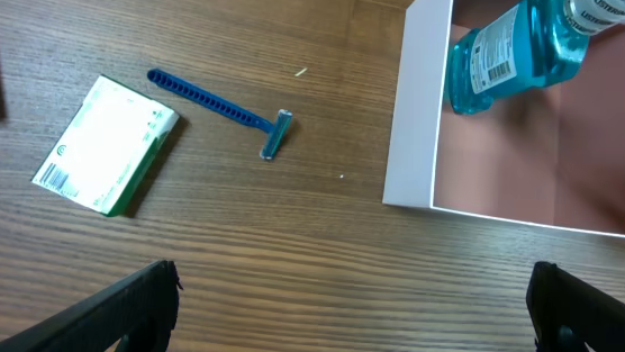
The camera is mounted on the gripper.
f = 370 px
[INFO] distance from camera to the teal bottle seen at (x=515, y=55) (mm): 260
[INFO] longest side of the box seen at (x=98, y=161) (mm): 85
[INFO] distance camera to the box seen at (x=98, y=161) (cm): 25.1
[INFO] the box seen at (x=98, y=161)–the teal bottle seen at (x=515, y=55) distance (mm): 303
